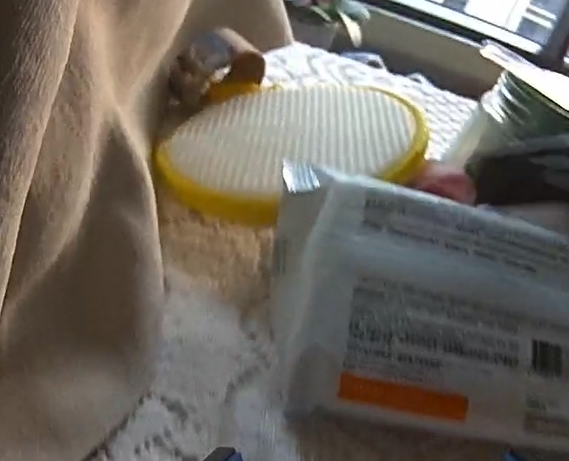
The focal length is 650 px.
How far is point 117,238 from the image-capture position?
186 mm

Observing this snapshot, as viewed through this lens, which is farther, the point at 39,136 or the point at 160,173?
the point at 160,173

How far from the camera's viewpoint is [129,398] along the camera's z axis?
0.174 metres

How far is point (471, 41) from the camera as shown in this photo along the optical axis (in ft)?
6.992

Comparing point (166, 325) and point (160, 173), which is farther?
point (160, 173)

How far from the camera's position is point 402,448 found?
189 mm

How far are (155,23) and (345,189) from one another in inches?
3.45

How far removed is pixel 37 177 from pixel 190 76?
167mm

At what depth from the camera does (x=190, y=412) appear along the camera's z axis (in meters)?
0.181

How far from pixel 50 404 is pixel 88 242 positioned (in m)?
0.047

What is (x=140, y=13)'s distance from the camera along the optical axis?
19.0 centimetres

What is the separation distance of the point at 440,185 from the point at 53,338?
15.5cm

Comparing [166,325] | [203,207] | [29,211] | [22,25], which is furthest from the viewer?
[203,207]

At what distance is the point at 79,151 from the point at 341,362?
0.294 feet

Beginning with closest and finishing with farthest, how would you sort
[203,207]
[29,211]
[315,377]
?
1. [29,211]
2. [315,377]
3. [203,207]

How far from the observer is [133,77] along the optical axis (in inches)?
9.01

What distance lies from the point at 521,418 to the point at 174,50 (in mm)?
218

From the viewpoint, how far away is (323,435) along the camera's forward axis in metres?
0.186

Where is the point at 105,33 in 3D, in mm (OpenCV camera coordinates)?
(-51, -56, 174)

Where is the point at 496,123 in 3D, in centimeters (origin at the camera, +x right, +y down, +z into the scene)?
(8.7, -4.6, 25.8)

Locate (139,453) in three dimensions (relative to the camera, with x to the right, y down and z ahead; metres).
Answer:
(-0.040, 0.059, 0.165)

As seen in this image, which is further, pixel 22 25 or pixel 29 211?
pixel 29 211

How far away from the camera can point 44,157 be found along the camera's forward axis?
14.2 centimetres
